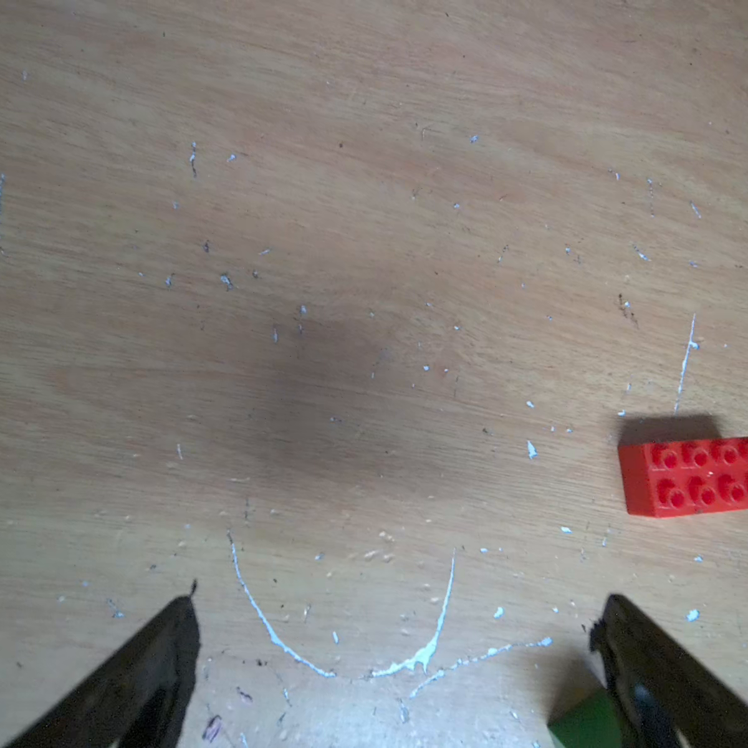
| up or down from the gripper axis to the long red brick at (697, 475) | Down. |
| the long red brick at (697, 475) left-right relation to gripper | Right. |
